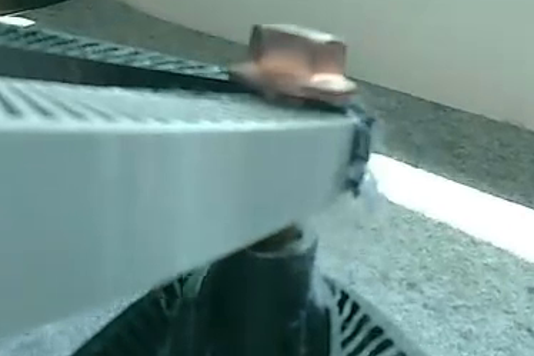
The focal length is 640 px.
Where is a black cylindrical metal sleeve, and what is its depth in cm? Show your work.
Position in the image: (253, 298)
Opposite edges: (204, 324), (302, 336)
Span in the image = sqrt((302 - 204)^2 + (336 - 324)^2) = 99 px
Actual span ≈ 1.8 cm
Depth = focal length * actual span / span in the image = 640 * 1.8 / 99 = 11.6 cm
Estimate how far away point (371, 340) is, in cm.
10.4
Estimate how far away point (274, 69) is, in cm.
10.9
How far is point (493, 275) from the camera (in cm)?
33.5
